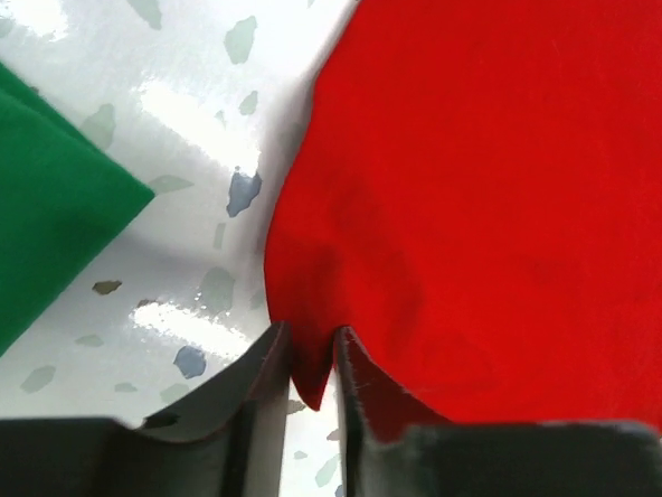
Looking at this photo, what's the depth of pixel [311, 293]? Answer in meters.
0.186 meters
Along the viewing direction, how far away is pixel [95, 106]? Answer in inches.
5.4 inches
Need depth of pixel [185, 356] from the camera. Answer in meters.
0.175 meters
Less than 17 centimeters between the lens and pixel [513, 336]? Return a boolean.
false
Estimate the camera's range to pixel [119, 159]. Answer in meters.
0.144 meters
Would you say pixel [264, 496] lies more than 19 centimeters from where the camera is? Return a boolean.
false
